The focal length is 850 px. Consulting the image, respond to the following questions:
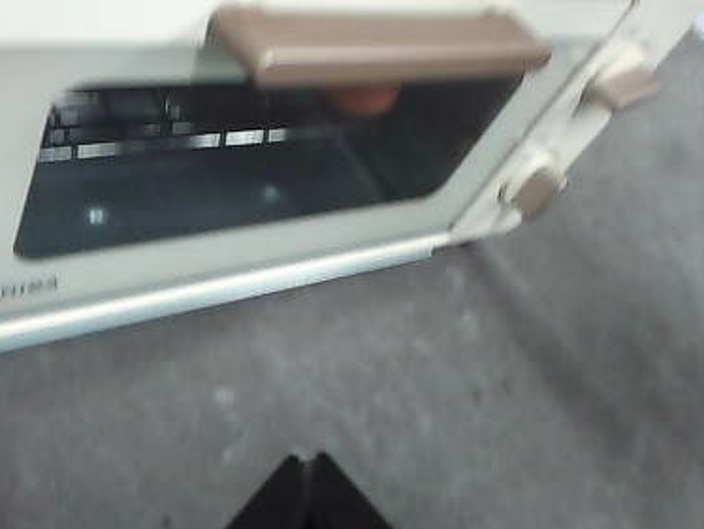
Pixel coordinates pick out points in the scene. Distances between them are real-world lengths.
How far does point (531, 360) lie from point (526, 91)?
6.90 inches

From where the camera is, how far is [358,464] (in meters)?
0.406

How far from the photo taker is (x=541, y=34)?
0.363m

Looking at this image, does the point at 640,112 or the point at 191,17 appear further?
the point at 640,112

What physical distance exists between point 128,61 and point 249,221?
13.7 centimetres

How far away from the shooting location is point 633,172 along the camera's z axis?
71.9 cm

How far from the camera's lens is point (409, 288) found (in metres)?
0.503

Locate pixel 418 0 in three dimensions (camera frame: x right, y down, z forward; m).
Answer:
(0.023, -0.091, 0.298)

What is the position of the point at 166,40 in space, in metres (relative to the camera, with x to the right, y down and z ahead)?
(-0.055, -0.066, 0.250)

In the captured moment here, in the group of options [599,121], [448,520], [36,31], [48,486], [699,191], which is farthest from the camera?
[699,191]

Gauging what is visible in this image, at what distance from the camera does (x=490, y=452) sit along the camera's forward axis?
0.448 m

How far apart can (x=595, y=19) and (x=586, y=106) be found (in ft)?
0.237

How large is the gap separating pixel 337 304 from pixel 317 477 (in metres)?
0.357

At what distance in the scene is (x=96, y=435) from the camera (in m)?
0.355

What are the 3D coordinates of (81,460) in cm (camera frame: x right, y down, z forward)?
(-11.1, 8.0, 34.6)

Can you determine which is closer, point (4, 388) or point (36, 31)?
point (36, 31)

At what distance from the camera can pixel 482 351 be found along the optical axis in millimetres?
495

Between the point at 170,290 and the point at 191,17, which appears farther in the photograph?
the point at 170,290

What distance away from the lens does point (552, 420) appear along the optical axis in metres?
0.484

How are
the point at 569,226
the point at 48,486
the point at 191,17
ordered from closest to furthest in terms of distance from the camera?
1. the point at 191,17
2. the point at 48,486
3. the point at 569,226

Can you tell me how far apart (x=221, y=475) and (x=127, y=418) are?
4.8 centimetres

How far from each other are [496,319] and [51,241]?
0.292m

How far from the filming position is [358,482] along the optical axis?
399mm
